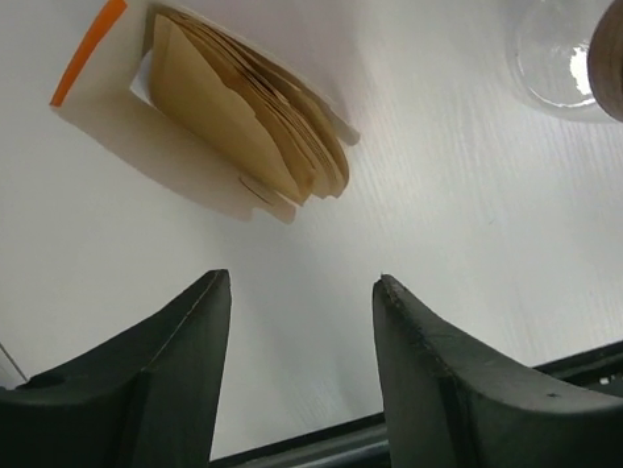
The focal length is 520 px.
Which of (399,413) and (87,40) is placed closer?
(399,413)

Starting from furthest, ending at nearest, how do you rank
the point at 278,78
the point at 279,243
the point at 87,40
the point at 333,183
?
the point at 279,243 → the point at 333,183 → the point at 278,78 → the point at 87,40

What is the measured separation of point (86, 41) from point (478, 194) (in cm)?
25.2

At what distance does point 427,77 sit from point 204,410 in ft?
0.819

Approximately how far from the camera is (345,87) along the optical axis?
1.010 ft

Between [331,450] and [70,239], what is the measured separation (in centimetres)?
26.0

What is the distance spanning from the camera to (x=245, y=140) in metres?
0.255

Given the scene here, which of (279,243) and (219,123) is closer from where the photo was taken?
(219,123)

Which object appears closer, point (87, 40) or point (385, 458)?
point (87, 40)

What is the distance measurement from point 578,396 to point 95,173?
0.319m

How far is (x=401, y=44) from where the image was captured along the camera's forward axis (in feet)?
0.978

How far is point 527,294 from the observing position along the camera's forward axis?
0.366m

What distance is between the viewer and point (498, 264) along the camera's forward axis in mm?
356

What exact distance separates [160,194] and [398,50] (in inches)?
6.88

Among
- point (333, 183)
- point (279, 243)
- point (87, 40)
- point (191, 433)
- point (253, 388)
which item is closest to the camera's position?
point (191, 433)

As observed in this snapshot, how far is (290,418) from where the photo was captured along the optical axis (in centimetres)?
41.2

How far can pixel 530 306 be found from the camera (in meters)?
0.370

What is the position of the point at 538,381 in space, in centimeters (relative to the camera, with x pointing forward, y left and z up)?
(7.7, -3.3, -2.2)

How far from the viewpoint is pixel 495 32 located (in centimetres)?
29.5

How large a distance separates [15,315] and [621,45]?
16.02 inches

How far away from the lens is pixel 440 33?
29.6 centimetres

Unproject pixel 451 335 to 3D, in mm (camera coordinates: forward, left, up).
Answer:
(99, -26, -19)

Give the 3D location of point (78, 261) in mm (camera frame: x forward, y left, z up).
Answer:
(356, 164, -19)
